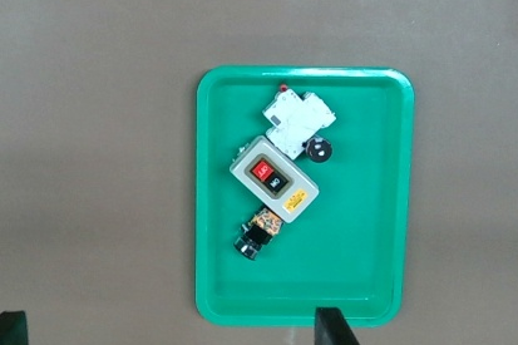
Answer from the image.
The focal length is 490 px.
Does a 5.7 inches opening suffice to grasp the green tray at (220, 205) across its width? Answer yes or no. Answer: no
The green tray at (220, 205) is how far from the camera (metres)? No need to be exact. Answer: Depth: 0.63 metres.
